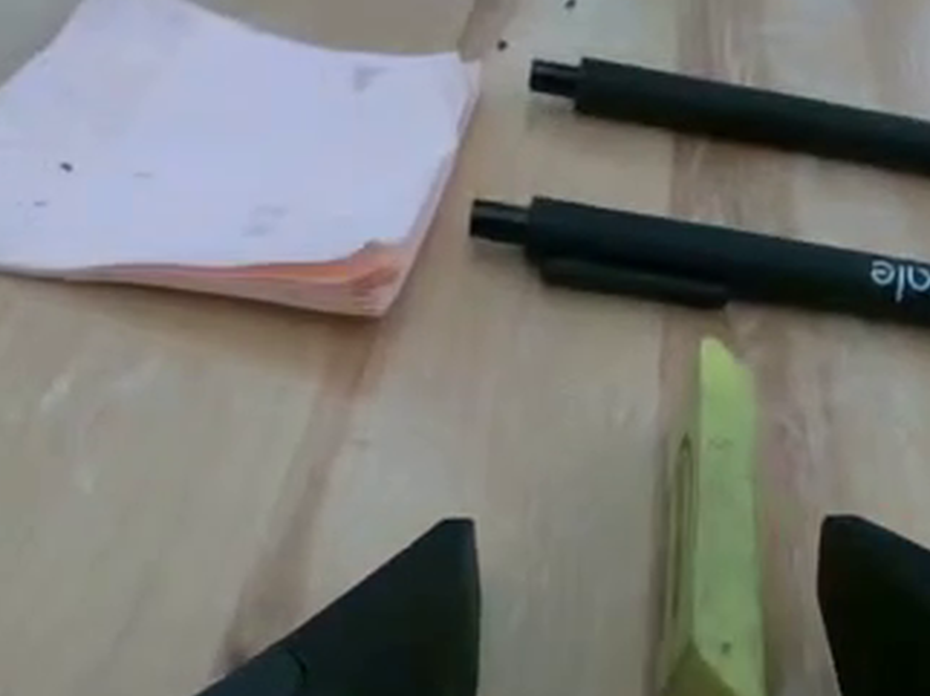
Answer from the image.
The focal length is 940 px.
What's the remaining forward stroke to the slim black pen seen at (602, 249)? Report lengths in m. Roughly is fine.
about 0.05 m
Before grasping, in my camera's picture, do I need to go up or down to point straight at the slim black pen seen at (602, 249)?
up
